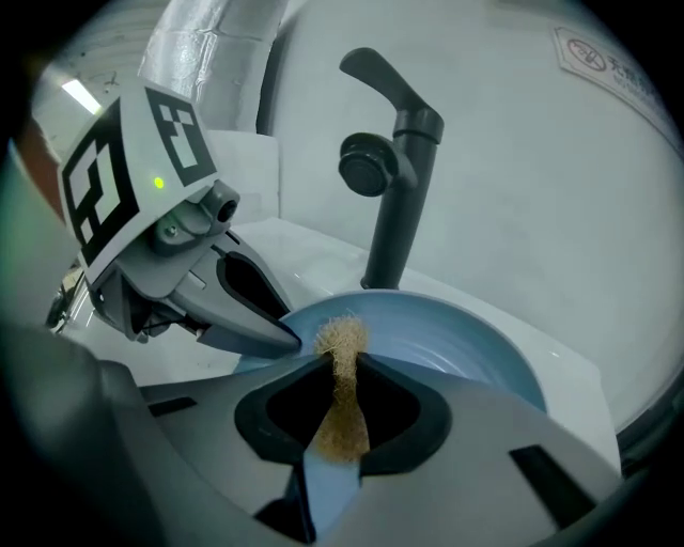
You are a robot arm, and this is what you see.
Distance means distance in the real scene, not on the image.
Q1. Find the distance between the spot at pixel (470, 346) and the spot at pixel (414, 332).
A1. 43 mm

Q2. Can you estimate how far the spot at pixel (374, 187) is from the spot at pixel (377, 228)?
A2. 81 mm

Q3. Can you tell how far the spot at pixel (470, 346) is from the camera?
A3. 92 mm

Q4. Looking at this photo, what's the depth of the spot at pixel (301, 130)?
A4. 300 mm

Q5. How much distance separates the camera from the spot at pixel (229, 315)?
A5. 79 mm

